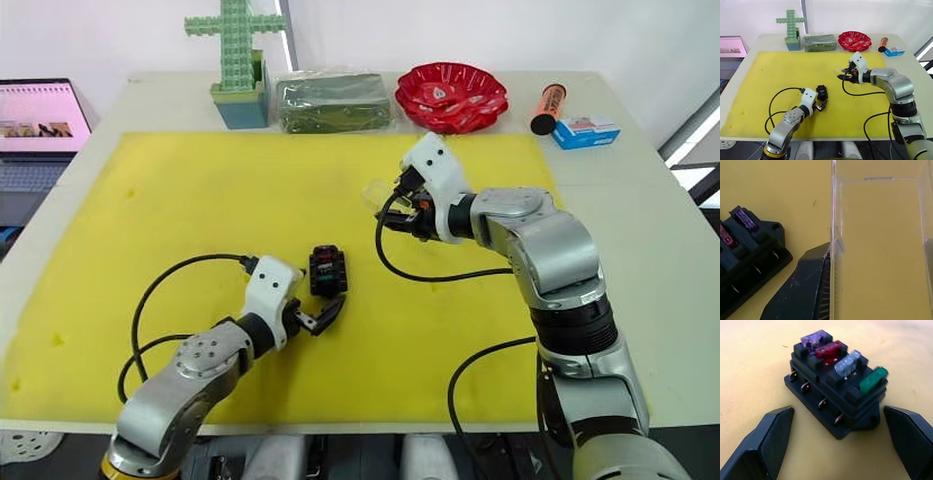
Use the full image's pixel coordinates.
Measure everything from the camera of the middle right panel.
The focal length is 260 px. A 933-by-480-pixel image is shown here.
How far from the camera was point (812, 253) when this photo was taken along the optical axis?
85mm

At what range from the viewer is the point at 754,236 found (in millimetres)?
174

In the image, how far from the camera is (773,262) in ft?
0.598

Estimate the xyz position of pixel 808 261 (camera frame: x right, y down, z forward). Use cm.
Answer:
(-0.5, 0.6, 7.9)

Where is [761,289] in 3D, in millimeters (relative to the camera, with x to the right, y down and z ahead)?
(-43, 33, 185)

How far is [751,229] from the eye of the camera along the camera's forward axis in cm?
17.5

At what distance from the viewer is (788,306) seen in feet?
0.216

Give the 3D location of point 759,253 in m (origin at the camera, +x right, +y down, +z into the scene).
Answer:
(-0.042, 0.009, 0.175)

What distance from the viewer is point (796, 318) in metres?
0.063

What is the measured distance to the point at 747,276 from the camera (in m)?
0.177

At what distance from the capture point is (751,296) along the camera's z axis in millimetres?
183

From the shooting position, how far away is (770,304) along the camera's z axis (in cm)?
6.7
